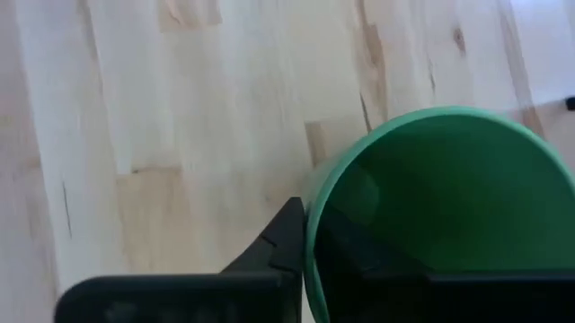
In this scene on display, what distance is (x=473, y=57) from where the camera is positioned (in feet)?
0.723

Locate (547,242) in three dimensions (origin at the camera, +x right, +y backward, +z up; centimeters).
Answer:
(9.2, -10.2, -2.9)

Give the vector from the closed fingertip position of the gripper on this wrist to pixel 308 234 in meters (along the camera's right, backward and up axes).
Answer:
(-0.005, 0.031, -0.001)

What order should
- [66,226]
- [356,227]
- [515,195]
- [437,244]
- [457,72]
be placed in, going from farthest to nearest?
1. [457,72]
2. [66,226]
3. [437,244]
4. [515,195]
5. [356,227]

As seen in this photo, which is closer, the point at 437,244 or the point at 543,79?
the point at 437,244

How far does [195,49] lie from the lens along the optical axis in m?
0.205

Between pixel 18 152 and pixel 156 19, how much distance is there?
0.129 metres

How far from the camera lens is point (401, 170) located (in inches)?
6.01

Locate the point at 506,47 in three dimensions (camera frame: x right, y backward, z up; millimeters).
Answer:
(169, -223, 88)

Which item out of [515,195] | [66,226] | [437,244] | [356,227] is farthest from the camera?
[66,226]

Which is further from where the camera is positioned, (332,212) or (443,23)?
(443,23)

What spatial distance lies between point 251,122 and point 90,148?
0.110 meters

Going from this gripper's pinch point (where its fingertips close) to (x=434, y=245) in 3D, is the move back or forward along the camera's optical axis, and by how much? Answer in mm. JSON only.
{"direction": "forward", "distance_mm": 31}

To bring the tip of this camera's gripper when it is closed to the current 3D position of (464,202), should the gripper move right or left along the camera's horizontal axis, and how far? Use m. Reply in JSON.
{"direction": "right", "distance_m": 0.068}

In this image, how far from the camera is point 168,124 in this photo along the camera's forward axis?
0.201 m

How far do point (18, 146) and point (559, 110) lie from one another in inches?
15.56

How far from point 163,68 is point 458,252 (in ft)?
0.679

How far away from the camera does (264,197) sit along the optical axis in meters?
0.206

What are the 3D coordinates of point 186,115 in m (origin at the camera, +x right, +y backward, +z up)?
(-0.070, -0.202, 0.032)

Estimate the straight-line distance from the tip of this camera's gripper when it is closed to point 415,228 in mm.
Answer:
72

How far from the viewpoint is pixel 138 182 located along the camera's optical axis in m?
0.198

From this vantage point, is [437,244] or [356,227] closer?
[356,227]

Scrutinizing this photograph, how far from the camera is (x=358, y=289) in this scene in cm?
6.3

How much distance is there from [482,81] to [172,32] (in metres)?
0.232

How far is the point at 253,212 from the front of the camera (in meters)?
0.205

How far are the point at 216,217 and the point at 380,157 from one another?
0.116 m

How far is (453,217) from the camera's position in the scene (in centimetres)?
13.4
